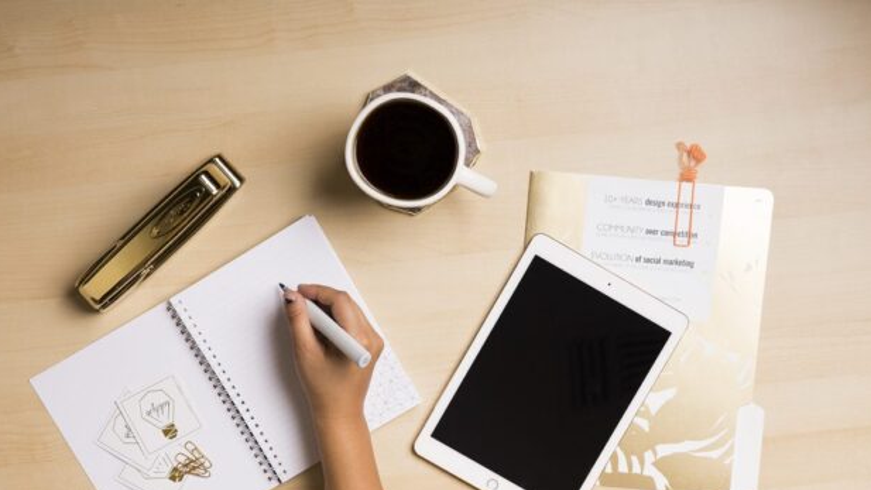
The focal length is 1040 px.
Would you say the white tablet sits under 28 inches away from the camera? Answer yes or no. Answer: no
What depth would a depth sensor at the camera report for the white coffee mug? Roughly is fine. Answer: around 36 inches
What depth does the camera see the gold and white folder at? Roughly is fine. Answer: around 39 inches
What distance separates the spiral notebook at (x=209, y=391) from the white tablet at (x=549, y=384)? Roughly is fine. Answer: around 13 inches
i need the depth for the spiral notebook
Roughly is fine. Answer: around 38 inches
Say the depth of the point at (x=496, y=420). Roughly is fine. Answer: around 39 inches
How far is the gold and white folder at (x=713, y=301) to the white coffee mug at (x=452, y=181)? Roughly is fine. Answer: around 11 inches
Give me the range from the camera to the point at (x=261, y=180). Roughly is fine. Answer: around 38 inches
